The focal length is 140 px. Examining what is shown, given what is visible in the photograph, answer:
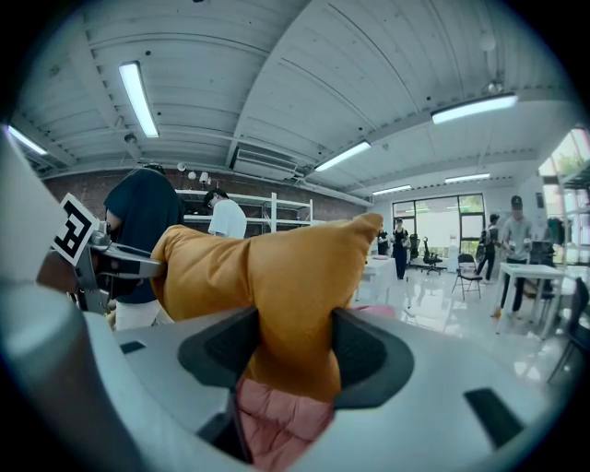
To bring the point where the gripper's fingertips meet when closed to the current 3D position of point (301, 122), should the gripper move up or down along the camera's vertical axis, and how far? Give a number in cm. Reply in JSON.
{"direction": "up", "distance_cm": 182.9}

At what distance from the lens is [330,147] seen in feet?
7.929

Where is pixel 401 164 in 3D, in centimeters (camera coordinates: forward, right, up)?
(272.6, 264.9, 180.8)

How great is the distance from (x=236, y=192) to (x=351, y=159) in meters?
2.713

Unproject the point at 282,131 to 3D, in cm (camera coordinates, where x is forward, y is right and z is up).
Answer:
(199.2, -20.0, 176.8)

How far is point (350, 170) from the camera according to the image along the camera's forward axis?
131.52 inches

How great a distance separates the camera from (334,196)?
4.421 m

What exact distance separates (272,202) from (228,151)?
1370 millimetres

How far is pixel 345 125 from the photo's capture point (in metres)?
1.805

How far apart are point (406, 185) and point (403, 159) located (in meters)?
0.939

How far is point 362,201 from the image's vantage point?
4.724 m

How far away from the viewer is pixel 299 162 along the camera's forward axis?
296.4cm

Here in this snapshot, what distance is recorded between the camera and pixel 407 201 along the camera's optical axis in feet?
13.166

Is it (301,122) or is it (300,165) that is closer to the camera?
(301,122)

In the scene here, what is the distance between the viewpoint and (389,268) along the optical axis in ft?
4.993

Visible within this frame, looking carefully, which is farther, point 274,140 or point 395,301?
point 274,140

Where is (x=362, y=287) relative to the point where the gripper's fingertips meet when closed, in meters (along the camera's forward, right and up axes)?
(1.273, 0.747, -0.488)

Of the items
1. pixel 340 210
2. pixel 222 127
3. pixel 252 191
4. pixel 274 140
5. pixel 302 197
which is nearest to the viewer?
pixel 222 127

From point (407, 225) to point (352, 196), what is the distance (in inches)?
86.92

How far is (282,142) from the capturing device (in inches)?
90.26

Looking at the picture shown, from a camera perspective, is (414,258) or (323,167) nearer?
(323,167)

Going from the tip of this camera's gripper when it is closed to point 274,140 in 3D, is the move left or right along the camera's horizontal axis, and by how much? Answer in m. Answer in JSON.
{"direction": "left", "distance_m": 0.363}

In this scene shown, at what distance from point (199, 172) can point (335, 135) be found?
2706 millimetres

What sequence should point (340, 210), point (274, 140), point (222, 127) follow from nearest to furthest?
point (222, 127) → point (274, 140) → point (340, 210)

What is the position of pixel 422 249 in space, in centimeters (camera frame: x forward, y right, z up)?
(368.6, 428.0, -40.2)

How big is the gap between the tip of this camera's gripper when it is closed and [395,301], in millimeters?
2677

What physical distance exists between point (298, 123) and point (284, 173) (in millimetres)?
1201
